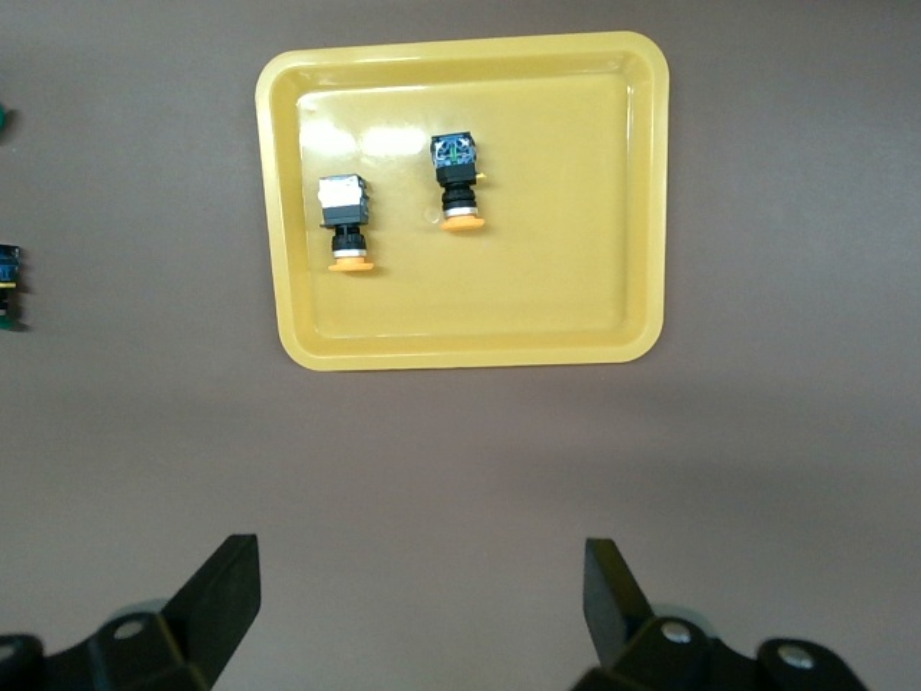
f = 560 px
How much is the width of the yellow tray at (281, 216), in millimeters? Around 338 mm
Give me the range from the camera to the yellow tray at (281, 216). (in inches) Around 18.7 in
